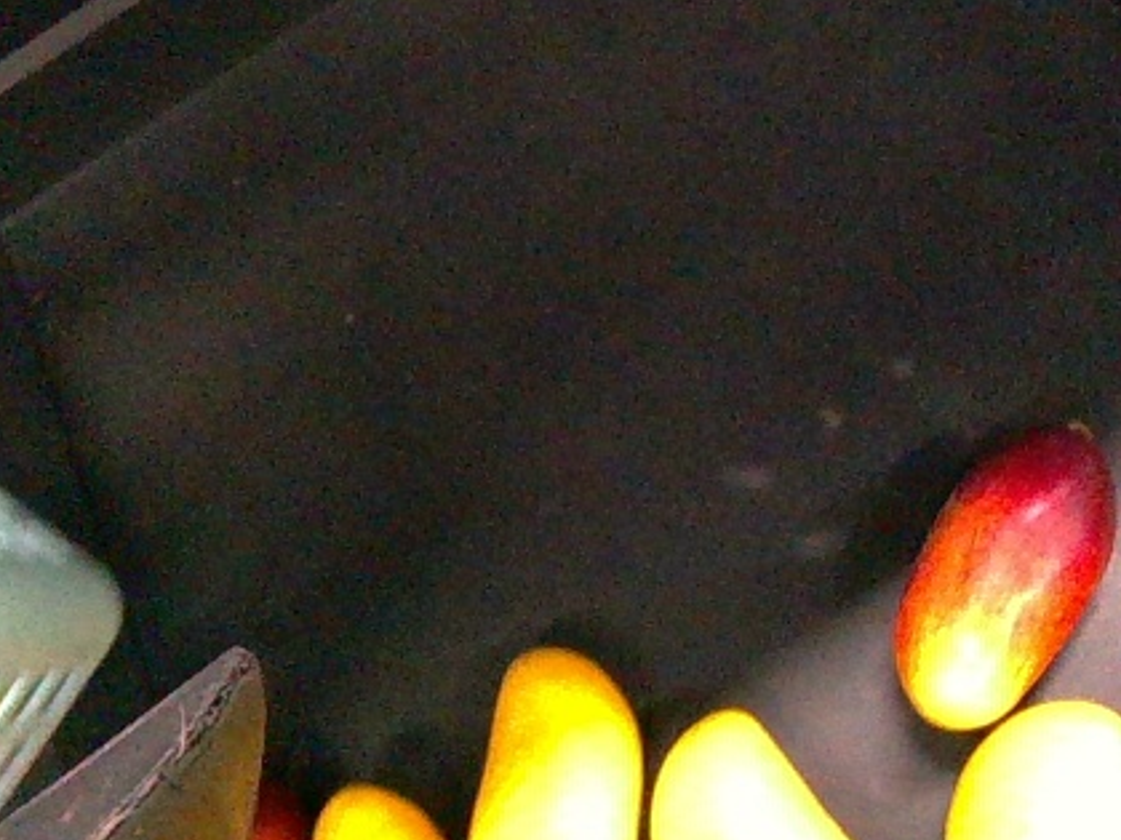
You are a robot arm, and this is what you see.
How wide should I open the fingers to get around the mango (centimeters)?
5.9

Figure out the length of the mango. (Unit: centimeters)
12.4

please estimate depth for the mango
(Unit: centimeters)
36.5

